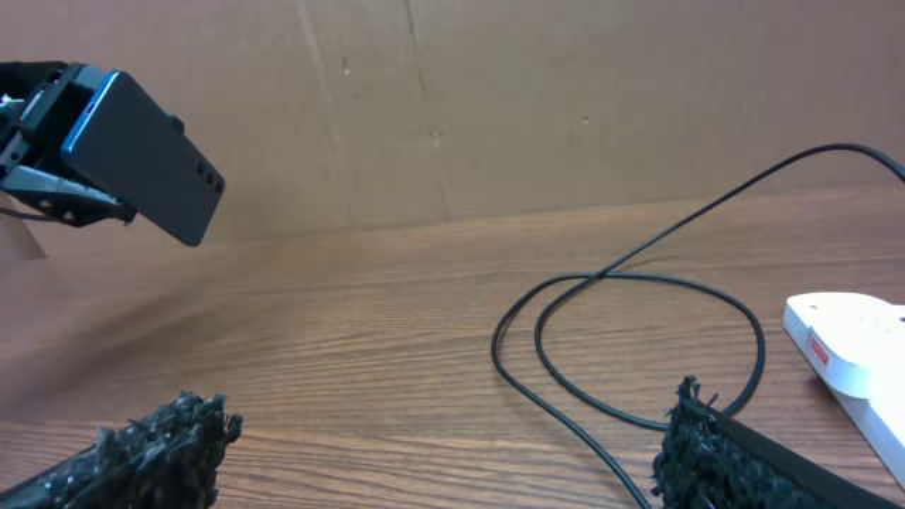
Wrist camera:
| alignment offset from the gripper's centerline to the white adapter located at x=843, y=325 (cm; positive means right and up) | [23.3, -8.0] |
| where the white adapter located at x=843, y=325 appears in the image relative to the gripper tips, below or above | above |
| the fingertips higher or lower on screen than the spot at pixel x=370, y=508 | higher |
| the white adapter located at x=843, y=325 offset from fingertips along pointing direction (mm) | 157 |
